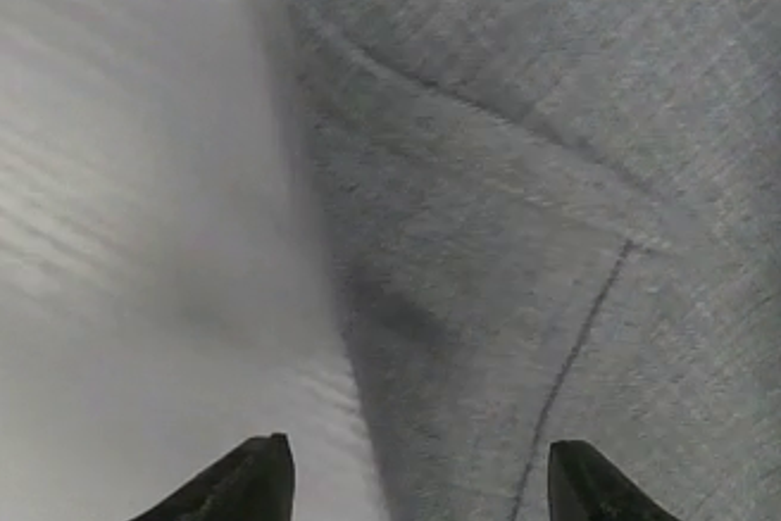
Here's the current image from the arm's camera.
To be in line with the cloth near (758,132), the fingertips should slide 0.062m right.
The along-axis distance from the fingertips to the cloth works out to 0.058m.
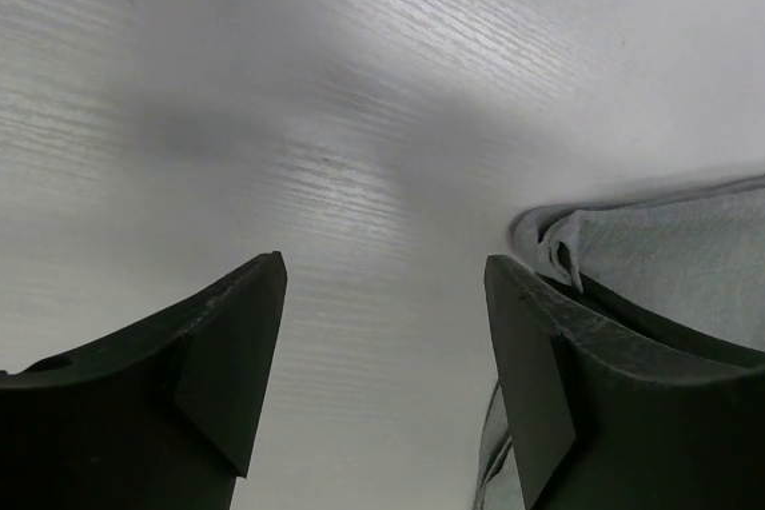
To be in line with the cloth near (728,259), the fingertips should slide 0.196m right.
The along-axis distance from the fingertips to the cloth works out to 0.084m.
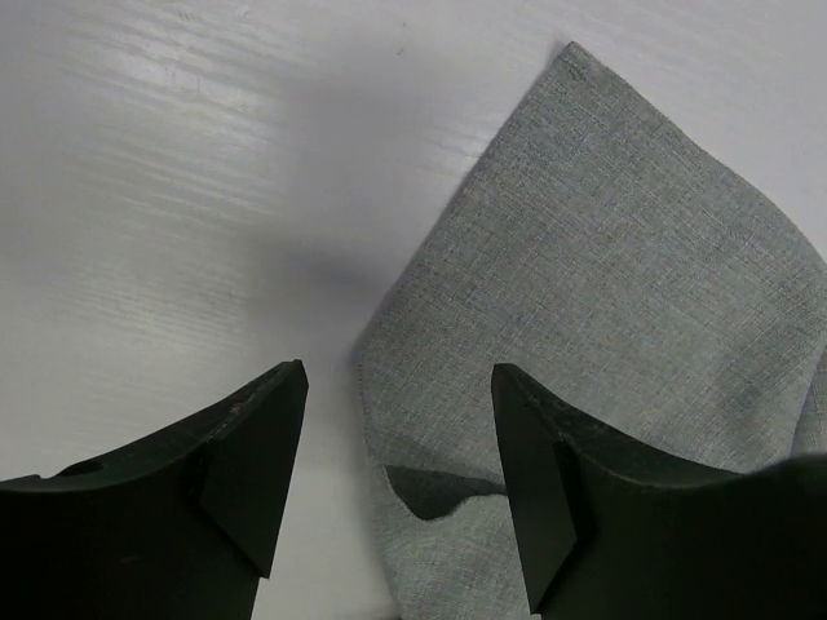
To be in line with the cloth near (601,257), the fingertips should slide 0.073m right.
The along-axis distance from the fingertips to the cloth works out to 0.050m.
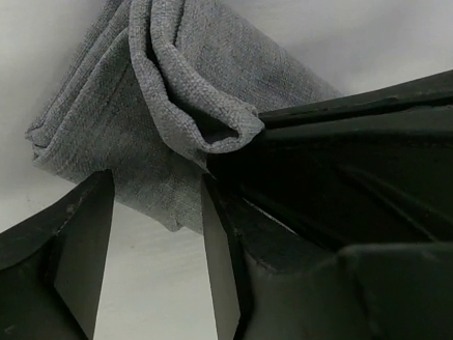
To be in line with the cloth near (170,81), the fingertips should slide 0.005m right.
